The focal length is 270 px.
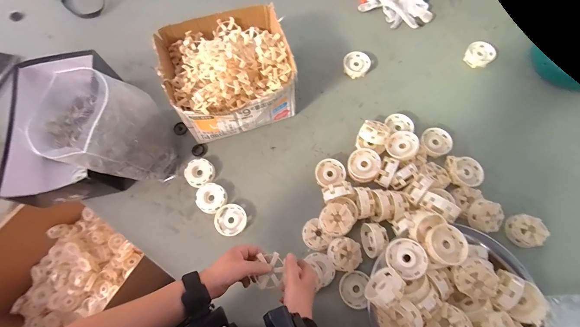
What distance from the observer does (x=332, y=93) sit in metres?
0.733

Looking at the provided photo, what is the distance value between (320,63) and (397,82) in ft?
0.707

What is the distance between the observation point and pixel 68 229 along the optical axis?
1153mm

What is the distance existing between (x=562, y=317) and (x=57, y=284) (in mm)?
1562

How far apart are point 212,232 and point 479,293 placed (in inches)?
20.37

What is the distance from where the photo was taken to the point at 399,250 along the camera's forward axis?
0.504m

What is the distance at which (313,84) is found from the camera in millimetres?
740

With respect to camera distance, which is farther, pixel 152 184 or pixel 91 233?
pixel 91 233

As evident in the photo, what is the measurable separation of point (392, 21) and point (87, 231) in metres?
1.395

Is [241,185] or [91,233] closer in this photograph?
[241,185]

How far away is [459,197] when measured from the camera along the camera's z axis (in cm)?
60.7

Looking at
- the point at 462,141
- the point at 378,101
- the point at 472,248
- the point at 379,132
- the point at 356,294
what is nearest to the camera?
the point at 472,248

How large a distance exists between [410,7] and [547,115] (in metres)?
0.474

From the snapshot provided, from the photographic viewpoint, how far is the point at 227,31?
2.182 feet

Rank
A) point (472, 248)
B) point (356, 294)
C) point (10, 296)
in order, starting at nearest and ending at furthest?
1. point (472, 248)
2. point (356, 294)
3. point (10, 296)

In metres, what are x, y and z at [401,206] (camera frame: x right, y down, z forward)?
(0.230, 0.088, 0.563)

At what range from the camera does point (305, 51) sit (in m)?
0.773

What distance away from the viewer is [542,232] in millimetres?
564

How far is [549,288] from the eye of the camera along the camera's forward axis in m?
0.547

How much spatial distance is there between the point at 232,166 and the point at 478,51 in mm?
732

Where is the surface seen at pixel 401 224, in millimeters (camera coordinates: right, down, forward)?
(222, 121, 542)

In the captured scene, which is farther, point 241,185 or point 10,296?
point 10,296

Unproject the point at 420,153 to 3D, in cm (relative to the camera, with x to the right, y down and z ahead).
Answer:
(30.5, -2.4, 64.0)
